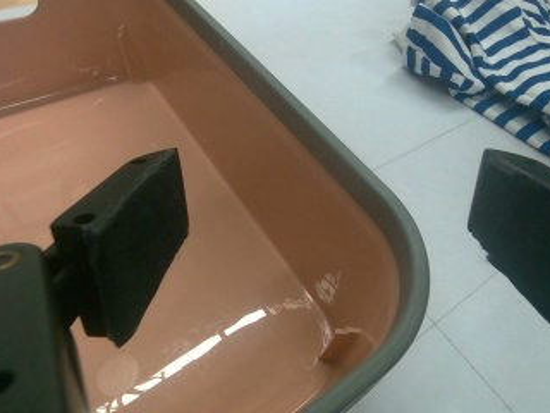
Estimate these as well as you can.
Operator: Is the garment at [533, 73] or is the point at [439, 197] the farther one from the camera?
a. the point at [439, 197] b. the garment at [533, 73]
Robot: b
Operator: Depth reading at the point at [61, 198]?
a. 22 centimetres b. 12 centimetres
Robot: a
Operator: The point at [521, 28] or the point at [158, 293]: which one is farther away from the camera?
a. the point at [521, 28] b. the point at [158, 293]
Robot: a
Operator: camera to the point at [299, 372] distance pls
a. 17 centimetres b. 11 centimetres c. 5 centimetres d. 7 centimetres
Robot: a
Operator: Give me the depth of the point at [100, 343].
a. 8 centimetres b. 36 centimetres c. 17 centimetres
Robot: c
Operator: Tell me the distance from the viewpoint to the point at [449, 215].
a. 3 centimetres b. 22 centimetres c. 6 centimetres d. 12 centimetres
Robot: b
